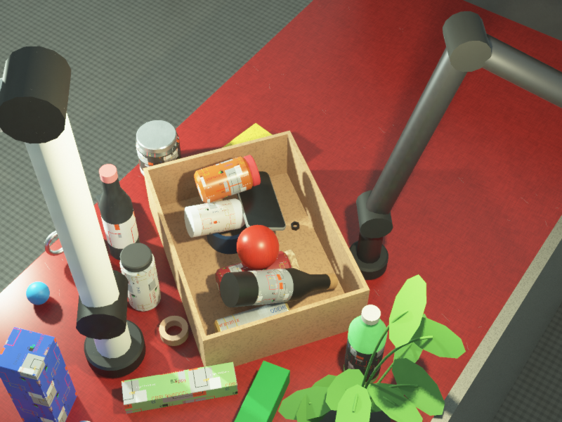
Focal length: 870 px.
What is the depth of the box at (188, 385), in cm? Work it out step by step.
Real size: about 19.1 cm
Edge pixels: (123, 397), (235, 377)
Size in the image = sqrt((235 - 123)^2 + (397 - 377)^2) = 114 px
Depth = focal length * real size / size in the image = 870 * 19.1 / 114 = 145.8 cm
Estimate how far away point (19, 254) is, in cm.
273.5
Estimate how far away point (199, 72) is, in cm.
325.3
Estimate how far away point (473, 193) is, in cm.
179.8
